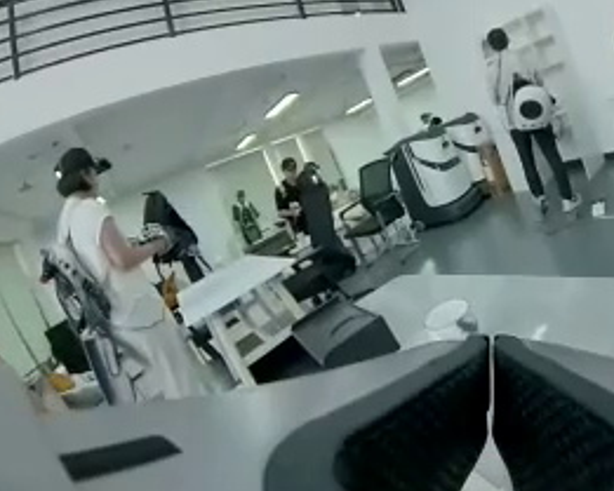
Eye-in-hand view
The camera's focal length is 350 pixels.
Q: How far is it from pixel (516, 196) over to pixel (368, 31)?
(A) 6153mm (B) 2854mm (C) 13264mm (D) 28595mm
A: B
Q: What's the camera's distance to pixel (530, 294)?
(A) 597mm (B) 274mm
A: A
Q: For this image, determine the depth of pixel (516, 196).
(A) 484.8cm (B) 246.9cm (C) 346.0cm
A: C
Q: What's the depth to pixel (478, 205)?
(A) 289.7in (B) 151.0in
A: B
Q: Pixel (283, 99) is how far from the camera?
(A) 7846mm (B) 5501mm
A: B
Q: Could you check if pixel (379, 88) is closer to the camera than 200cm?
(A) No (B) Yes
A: A
